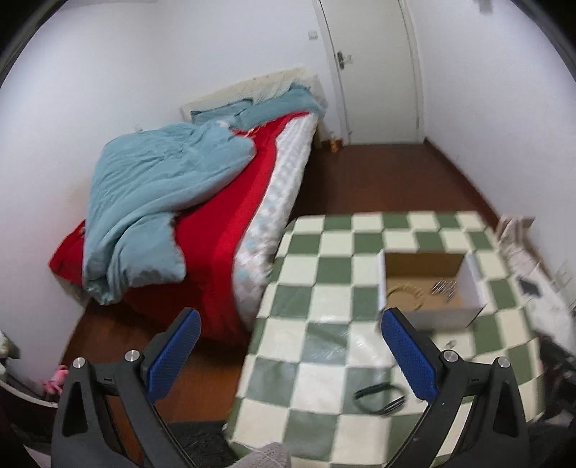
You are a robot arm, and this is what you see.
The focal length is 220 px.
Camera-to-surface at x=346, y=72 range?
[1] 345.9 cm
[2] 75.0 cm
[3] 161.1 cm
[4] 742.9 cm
3
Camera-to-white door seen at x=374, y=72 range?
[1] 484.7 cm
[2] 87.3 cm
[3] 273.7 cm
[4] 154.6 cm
4
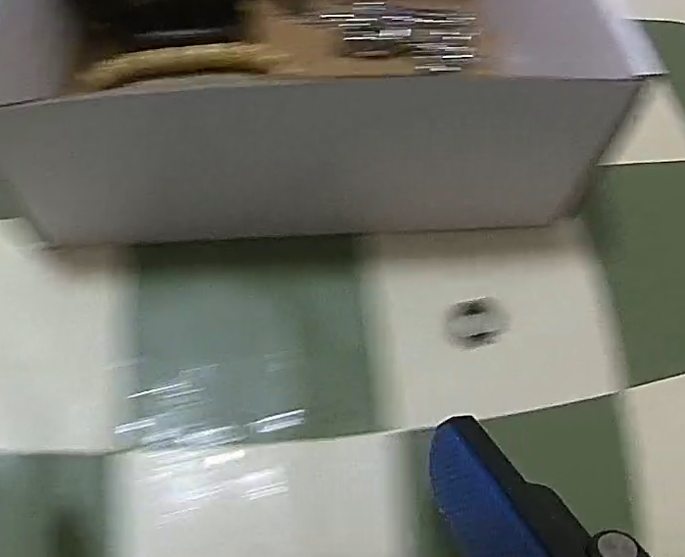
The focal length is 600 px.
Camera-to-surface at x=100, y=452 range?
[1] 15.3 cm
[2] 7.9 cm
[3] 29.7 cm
1
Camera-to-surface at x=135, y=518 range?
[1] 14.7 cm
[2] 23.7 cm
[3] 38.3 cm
1
